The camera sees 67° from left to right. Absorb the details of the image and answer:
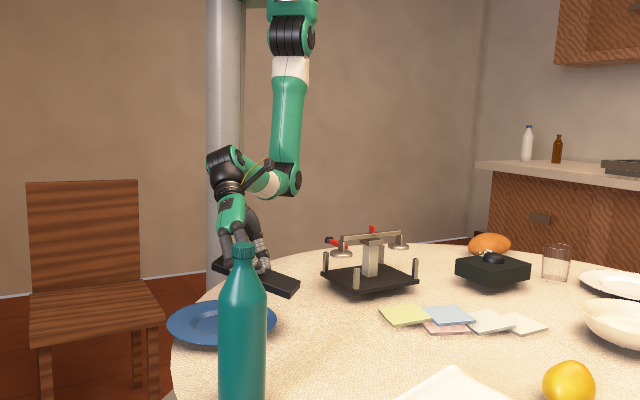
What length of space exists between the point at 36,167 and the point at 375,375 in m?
2.93

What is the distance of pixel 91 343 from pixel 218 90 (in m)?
1.71

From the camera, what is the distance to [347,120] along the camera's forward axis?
412.9 cm

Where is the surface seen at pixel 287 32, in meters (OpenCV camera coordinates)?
(-0.092, -0.473, 1.373)

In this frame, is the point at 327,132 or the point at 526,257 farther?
the point at 327,132

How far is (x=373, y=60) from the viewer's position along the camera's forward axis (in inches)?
163.80

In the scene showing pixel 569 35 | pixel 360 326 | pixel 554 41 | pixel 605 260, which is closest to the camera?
pixel 360 326

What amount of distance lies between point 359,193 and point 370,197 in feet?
0.43

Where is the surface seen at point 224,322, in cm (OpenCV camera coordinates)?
(-13.2, 17.0, 67.3)

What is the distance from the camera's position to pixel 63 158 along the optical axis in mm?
3098

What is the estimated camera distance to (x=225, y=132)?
1.48 metres

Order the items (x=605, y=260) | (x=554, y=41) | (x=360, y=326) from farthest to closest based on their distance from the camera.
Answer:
1. (x=554, y=41)
2. (x=605, y=260)
3. (x=360, y=326)

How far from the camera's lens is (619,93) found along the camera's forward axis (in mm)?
3698

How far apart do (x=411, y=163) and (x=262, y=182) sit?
349.5 centimetres

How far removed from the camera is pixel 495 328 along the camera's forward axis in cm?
100.7

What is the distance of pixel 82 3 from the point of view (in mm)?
3009

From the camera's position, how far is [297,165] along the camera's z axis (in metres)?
1.44

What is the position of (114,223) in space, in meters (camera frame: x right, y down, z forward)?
(-0.842, 0.096, 1.993)

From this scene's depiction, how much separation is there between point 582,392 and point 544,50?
4.14 metres

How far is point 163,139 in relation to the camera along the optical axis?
133.47 inches

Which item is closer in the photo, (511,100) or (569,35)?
(569,35)

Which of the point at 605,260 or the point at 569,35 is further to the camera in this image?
the point at 569,35

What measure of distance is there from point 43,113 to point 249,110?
1360 millimetres
